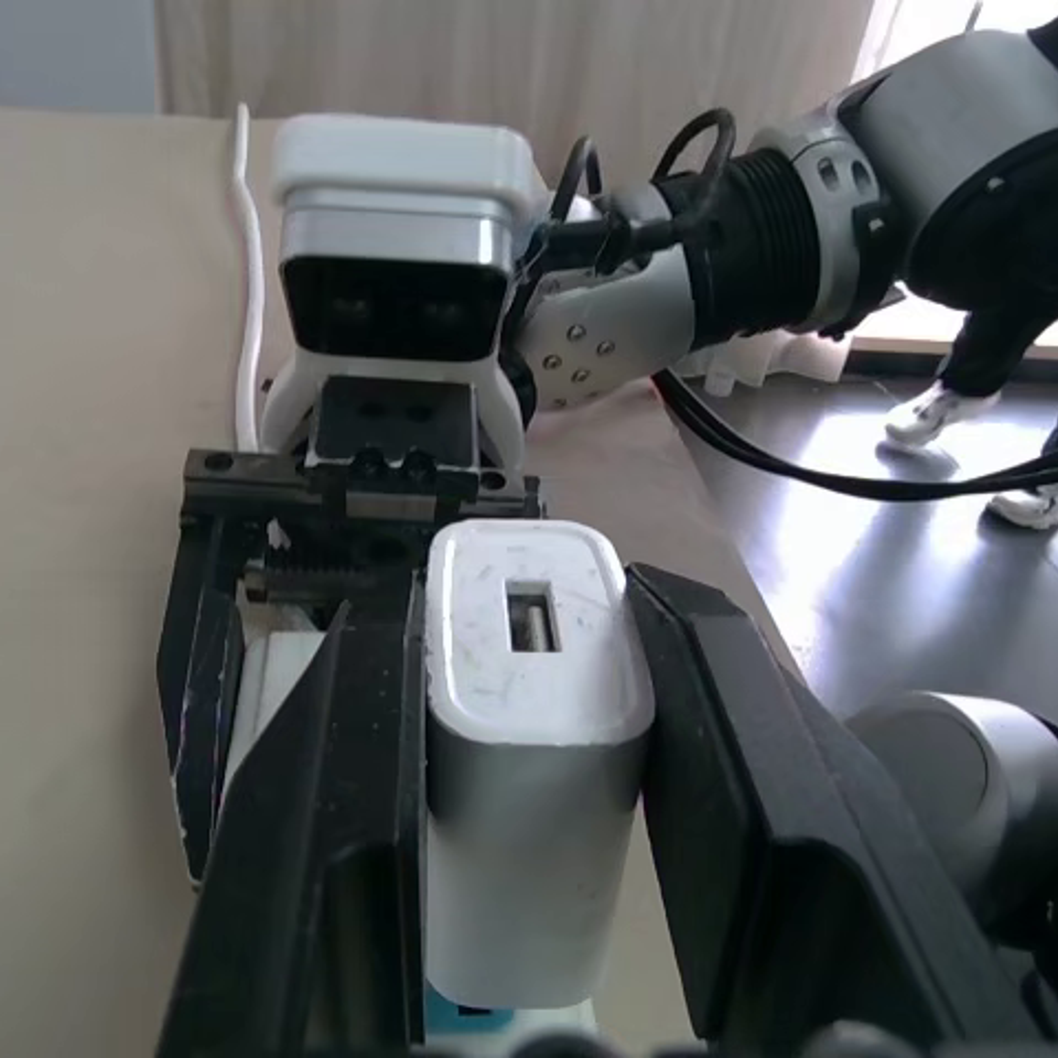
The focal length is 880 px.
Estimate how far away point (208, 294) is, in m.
0.379
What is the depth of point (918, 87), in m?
0.258
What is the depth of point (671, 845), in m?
0.078
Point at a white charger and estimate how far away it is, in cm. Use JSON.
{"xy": [530, 730], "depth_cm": 7.7}
